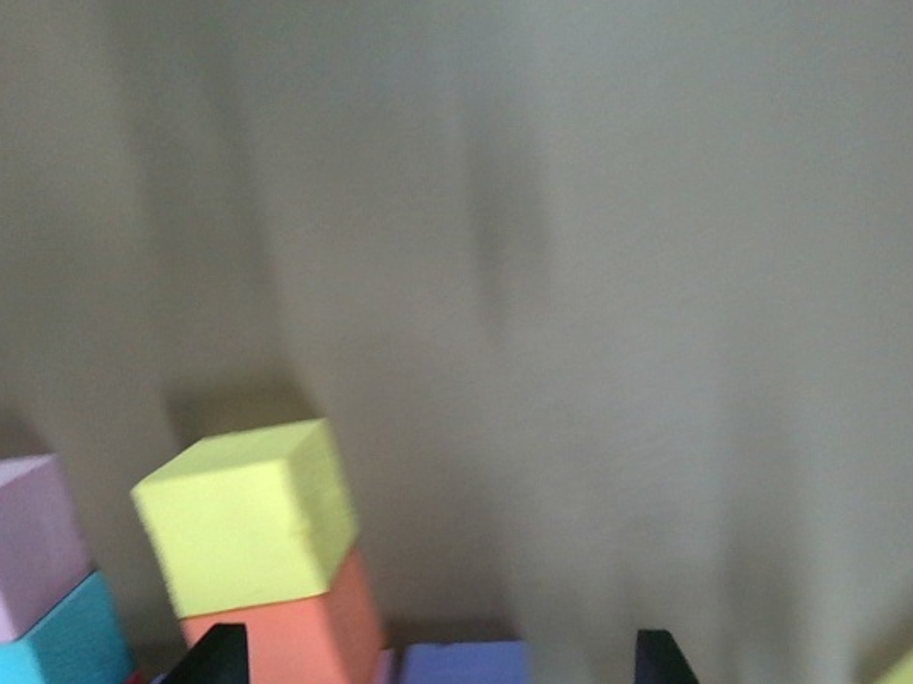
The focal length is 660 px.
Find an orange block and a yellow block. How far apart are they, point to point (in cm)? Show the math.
Orange block: at (315, 645), depth: about 26.8 cm
Yellow block: at (247, 516), depth: about 25.3 cm
Gap across the image: about 5.9 cm
Depth gap = 26.8 - 25.3 = 1.5 cm
Distance = sqrt(gap across the image^2 + depth gap^2) = sqrt(5.9^2 + 1.5^2) = 6.1 cm
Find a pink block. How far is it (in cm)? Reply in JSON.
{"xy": [12, 555], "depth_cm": 27.8}
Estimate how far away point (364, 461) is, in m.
0.31
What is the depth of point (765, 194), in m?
0.27
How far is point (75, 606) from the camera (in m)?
0.31
